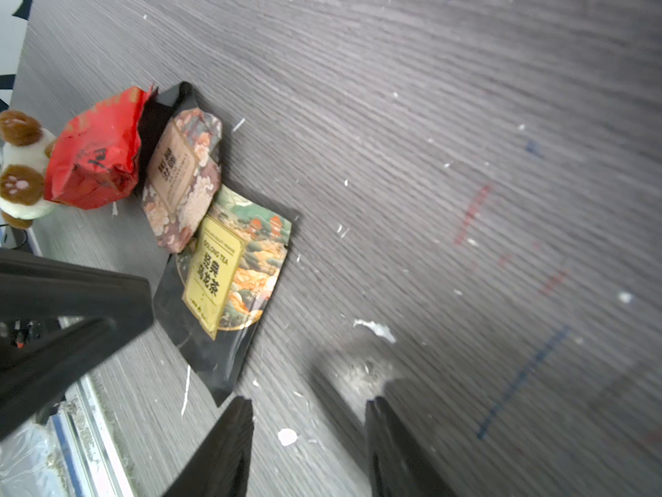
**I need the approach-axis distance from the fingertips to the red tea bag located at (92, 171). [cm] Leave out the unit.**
9.7

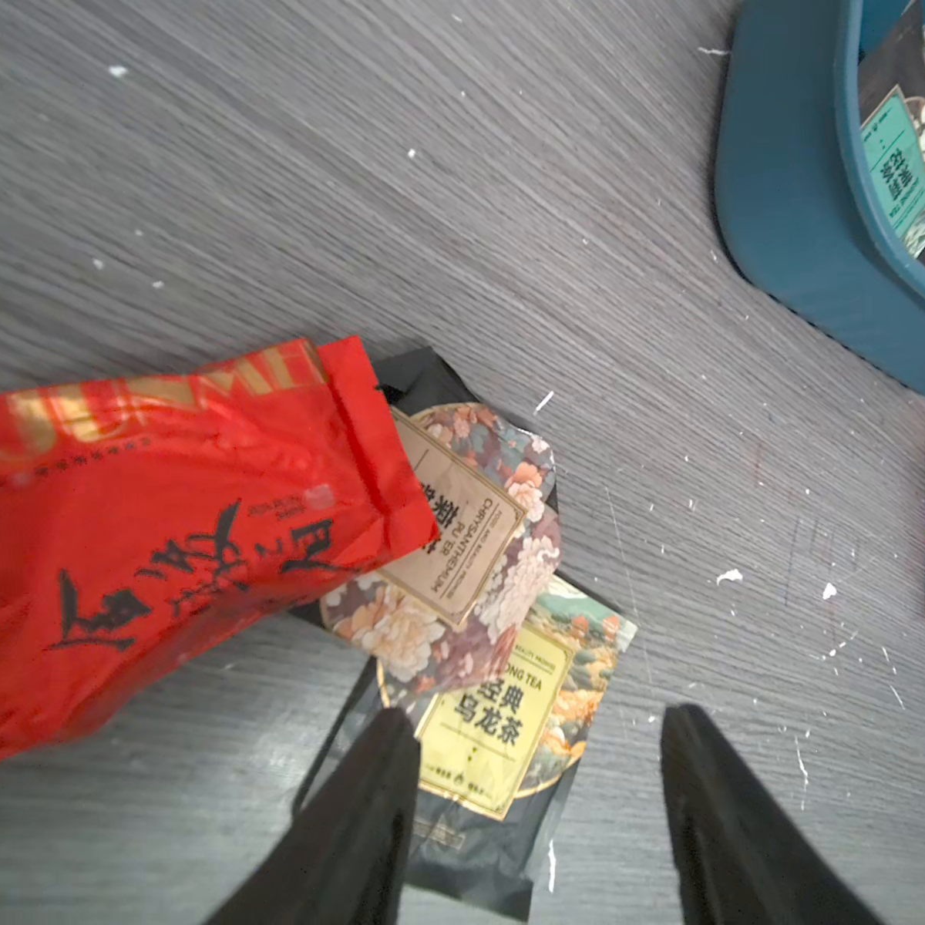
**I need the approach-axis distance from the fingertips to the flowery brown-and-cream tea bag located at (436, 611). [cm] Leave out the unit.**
4.8

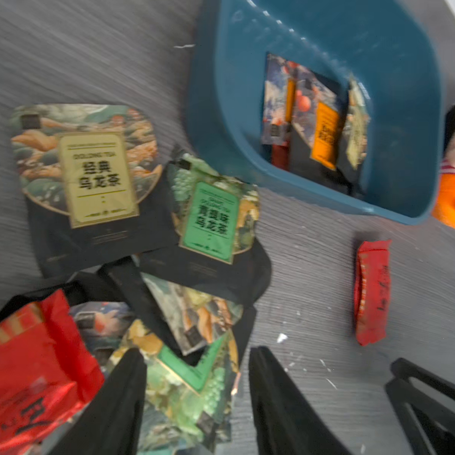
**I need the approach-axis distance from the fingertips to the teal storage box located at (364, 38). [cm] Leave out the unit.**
21.6

